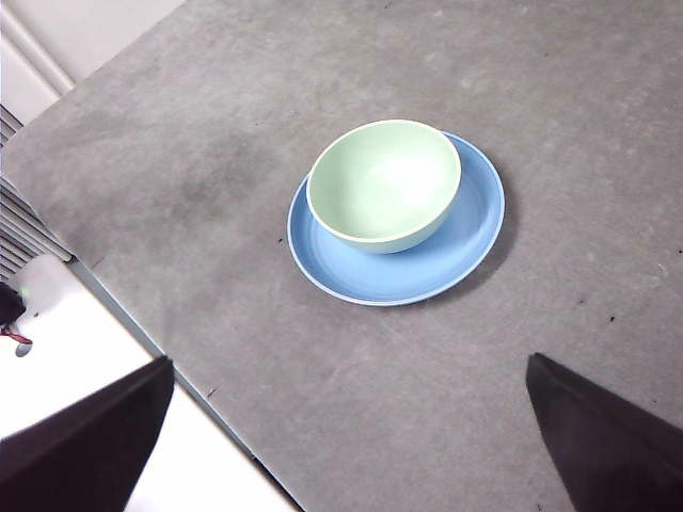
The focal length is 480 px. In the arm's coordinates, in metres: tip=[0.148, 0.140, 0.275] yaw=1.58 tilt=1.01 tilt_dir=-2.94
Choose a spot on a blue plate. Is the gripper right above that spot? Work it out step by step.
Blue plate: pixel (409, 276)
Where the gripper would land: (456, 510)
Offset right in the picture: about -0.016 m
Offset up in the picture: about 0.180 m
Picture right, in the arm's axes = (cos(yaw), sin(yaw)) = (cos(1.58), sin(1.58)) = (-0.009, 1.000)
Picture up, in the arm's axes = (-sin(yaw), cos(yaw)) = (-1.000, -0.009)
Move = offset right * picture right + offset up * picture up = -0.016 * (-0.009, 1.000) + 0.180 * (-1.000, -0.009) = (-0.180, -0.018) m
New position = tip + move = (0.148, 0.140) + (-0.180, -0.018) = (-0.032, 0.122) m
Length of the move = sqrt((-0.180)^2 + (-0.018)^2) = 0.181 m
Lined up (within 0.02 m)? 0.181 >= 0.02, so no
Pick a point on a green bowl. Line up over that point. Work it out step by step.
Green bowl: pixel (382, 184)
Where the gripper would land: (456, 510)
Offset right in the picture: about -0.034 m
Offset up in the picture: about 0.282 m
Picture right, in the arm's axes = (cos(yaw), sin(yaw)) = (cos(1.58), sin(1.58)) = (-0.009, 1.000)
Picture up, in the arm's axes = (-sin(yaw), cos(yaw)) = (-1.000, -0.009)
Move = offset right * picture right + offset up * picture up = -0.034 * (-0.009, 1.000) + 0.282 * (-1.000, -0.009) = (-0.282, -0.037) m
New position = tip + move = (0.148, 0.140) + (-0.282, -0.037) = (-0.134, 0.103) m
Length of the move = sqrt((-0.282)^2 + (-0.037)^2) = 0.284 m
Already lined up (within 0.02 m)? 0.284 >= 0.02, so no
